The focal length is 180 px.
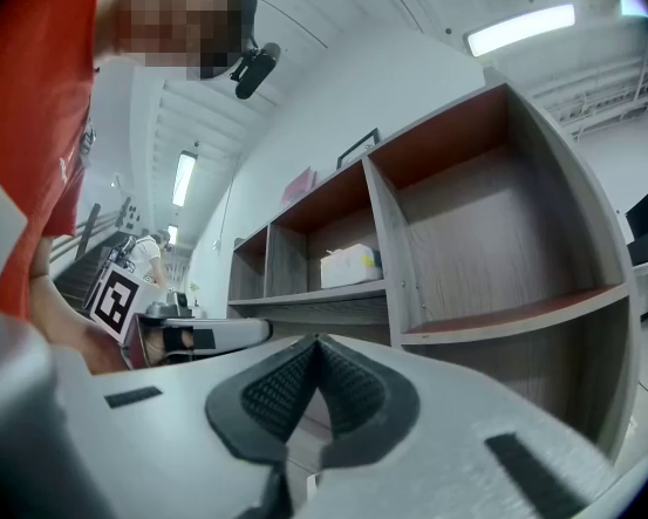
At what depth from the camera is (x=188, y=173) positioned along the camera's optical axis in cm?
163.1

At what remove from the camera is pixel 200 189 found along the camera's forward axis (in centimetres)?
240.0

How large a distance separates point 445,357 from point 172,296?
0.412 meters

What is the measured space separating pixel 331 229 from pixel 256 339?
0.374m

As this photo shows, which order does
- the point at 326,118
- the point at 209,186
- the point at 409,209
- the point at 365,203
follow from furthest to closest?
the point at 209,186, the point at 326,118, the point at 365,203, the point at 409,209

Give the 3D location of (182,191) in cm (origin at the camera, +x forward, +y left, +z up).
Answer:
(189.9, 192.8, 90.5)

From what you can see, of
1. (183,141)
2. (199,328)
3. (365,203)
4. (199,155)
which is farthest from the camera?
(199,155)

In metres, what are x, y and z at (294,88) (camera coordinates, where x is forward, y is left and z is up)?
(1.065, 0.228, 1.390)

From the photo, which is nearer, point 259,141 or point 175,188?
point 259,141

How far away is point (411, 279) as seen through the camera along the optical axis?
0.260 metres

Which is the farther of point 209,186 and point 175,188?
point 209,186

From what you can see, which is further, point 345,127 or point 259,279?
point 259,279

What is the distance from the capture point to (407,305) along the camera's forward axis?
219 mm

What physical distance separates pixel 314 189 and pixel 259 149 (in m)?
1.289

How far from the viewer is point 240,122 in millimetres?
1503

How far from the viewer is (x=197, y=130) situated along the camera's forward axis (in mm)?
1462

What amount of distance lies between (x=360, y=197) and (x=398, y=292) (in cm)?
24.0

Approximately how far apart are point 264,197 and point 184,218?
3461mm

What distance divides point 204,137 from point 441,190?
246.4cm

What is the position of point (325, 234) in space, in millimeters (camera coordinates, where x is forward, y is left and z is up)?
(494, -4, 69)

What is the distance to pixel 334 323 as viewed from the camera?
0.413 m

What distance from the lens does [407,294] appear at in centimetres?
22.8

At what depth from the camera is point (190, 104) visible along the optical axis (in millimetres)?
1151
